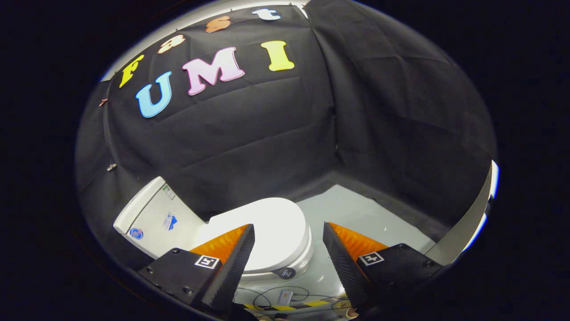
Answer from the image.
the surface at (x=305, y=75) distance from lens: 758 mm.
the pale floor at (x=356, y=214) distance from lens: 745 mm.
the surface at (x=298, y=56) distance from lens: 681 mm.
